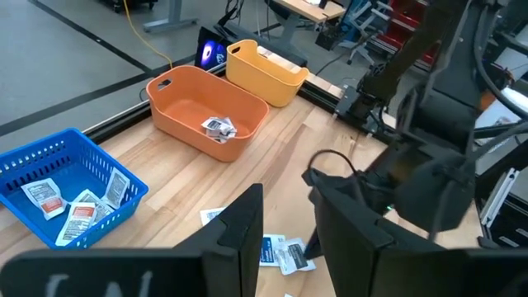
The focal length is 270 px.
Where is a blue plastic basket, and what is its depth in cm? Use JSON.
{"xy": [64, 157], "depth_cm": 37.4}
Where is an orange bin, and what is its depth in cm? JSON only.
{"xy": [193, 96], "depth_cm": 57.1}
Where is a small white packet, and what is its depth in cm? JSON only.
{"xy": [41, 190], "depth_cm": 34.6}
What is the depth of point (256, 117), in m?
0.550
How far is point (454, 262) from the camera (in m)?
0.038
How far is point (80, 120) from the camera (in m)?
1.505
